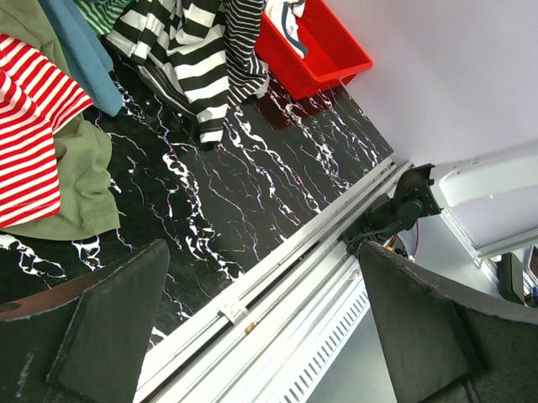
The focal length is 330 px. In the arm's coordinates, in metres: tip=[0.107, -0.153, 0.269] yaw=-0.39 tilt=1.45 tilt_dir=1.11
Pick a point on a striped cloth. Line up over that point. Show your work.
Striped cloth: pixel (39, 98)
Spot straight below the gripper: (135, 336)
Gap right in the picture ≈ -0.151 m
Gap up in the picture ≈ 0.192 m
Picture right, in the arm's axes = (cos(yaw), sin(yaw)) = (cos(-0.39), sin(-0.39)) = (0.925, -0.380)
Picture up, in the arm's axes = (-sin(yaw), cos(yaw)) = (0.380, 0.925)
Move = gap right · picture right + gap up · picture up = -0.151 · (0.925, -0.380) + 0.192 · (0.380, 0.925) = (-0.067, 0.235) m
Target = tip + move = (0.107, -0.153) + (-0.067, 0.235) = (0.040, 0.082) m
Distance to move = √((-0.067)² + 0.235²) = 0.244 m
Lined up before the move (within 0.02 m)? 0.244 ≥ 0.02, so no
